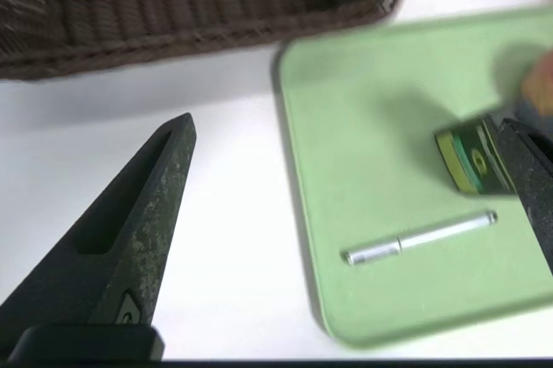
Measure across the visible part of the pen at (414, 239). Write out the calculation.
Physical size ~ 14.1 cm
Edge pixels: (345, 260), (496, 215)
Apparent size = sqrt((496 - 345)**2 + (260 - 215)**2) = 158 px
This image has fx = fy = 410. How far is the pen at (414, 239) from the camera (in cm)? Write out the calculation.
Depth = focal length * physical size / apparent size = 410 * 14.1 / 158 = 36.6 cm
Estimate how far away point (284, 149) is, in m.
0.358
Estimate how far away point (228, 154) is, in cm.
35.3
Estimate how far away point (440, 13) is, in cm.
38.9
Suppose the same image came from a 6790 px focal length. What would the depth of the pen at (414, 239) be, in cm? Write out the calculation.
Depth = focal length * physical size / apparent size = 6790 * 14.1 / 158 = 605.9 cm
